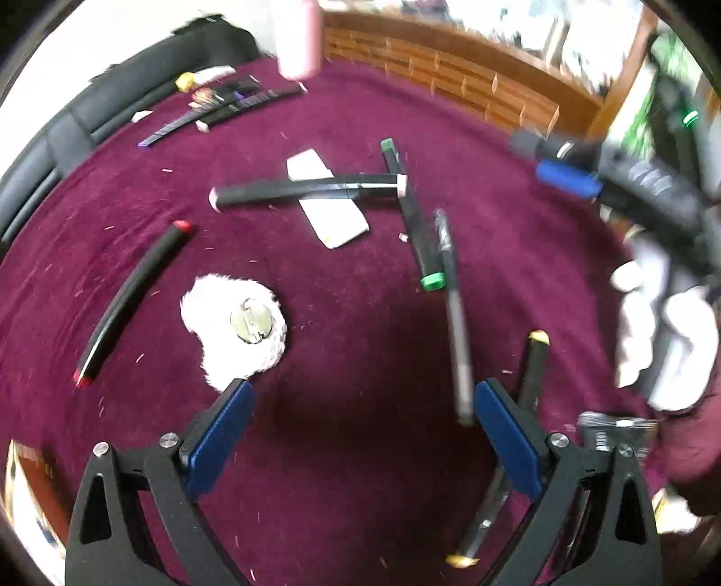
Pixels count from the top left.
Find the metal disc. Give the pixel, then the depth in centimeters. (Use "NOT_FOUND" if it's out of view.) (238, 328), 14.7 cm
Locate the yellow-capped marker with one point. (Use "NOT_FOUND" if it's out of view.) (533, 369)
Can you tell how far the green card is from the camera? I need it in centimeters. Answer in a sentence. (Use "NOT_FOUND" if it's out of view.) NOT_FOUND
Find a red-capped marker. Give the pixel, then the depth in centimeters. (Use "NOT_FOUND" if it's out of view.) (131, 297), 15.0 cm
Give the pixel coordinates of the maroon-covered desk. (Use "NOT_FOUND" if it's out of view.) (360, 450)
